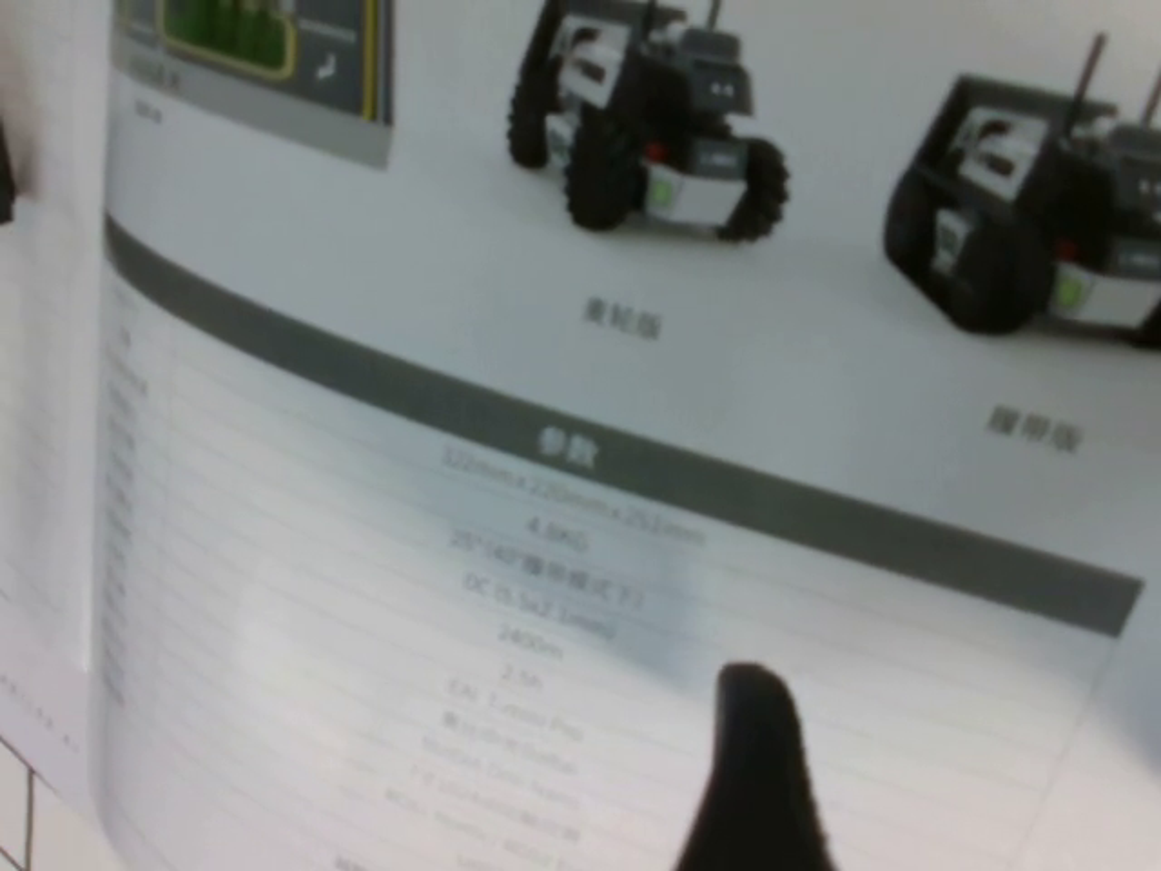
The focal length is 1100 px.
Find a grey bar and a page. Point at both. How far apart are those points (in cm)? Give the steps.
Grey bar: at (1065, 590), depth ≈ 11.7 cm
Page: at (468, 470), depth ≈ 13.8 cm
Difference in the image plane ≈ 6.6 cm
Depth difference = 13.8 - 11.7 = 2.1 cm
Total distance = √(difference in the image plane² + depth difference²) = √(6.6² + 2.1²) = 6.9 cm
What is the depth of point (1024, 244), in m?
0.108
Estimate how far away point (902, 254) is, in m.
0.112
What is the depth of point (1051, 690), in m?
0.121
